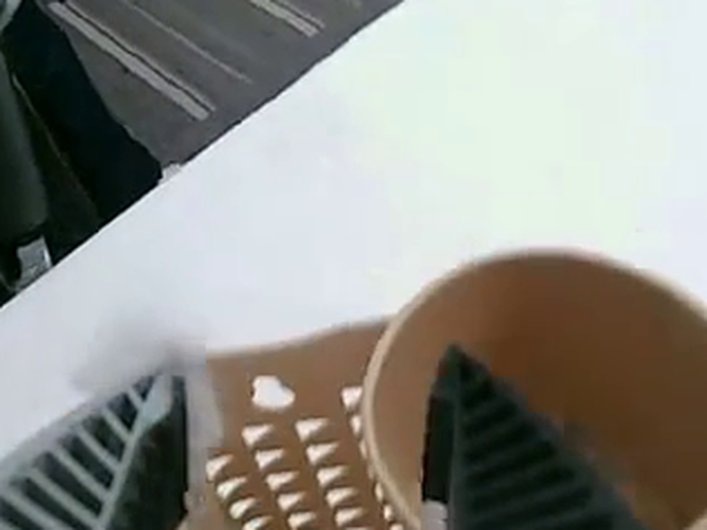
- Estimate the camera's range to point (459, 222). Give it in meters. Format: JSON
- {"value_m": 0.465}
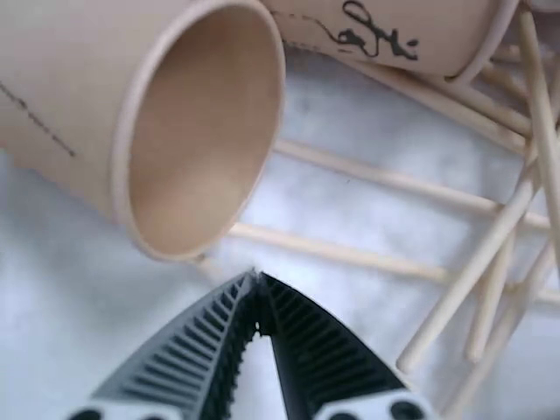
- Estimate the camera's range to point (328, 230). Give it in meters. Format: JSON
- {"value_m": 0.140}
